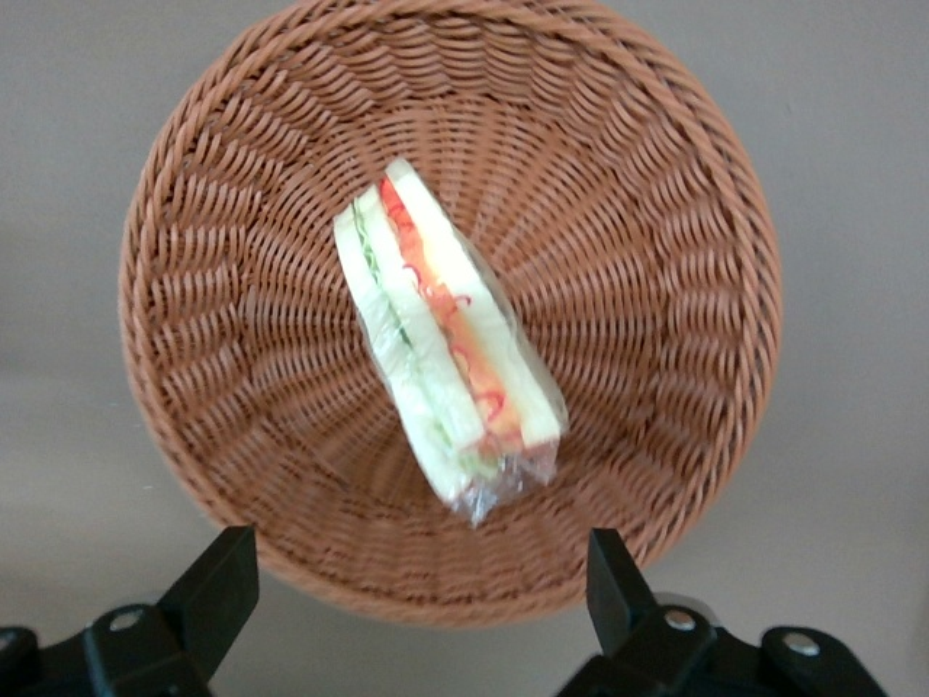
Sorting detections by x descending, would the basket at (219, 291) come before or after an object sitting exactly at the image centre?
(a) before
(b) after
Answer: (b)
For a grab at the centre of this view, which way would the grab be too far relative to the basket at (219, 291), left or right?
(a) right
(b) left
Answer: (a)
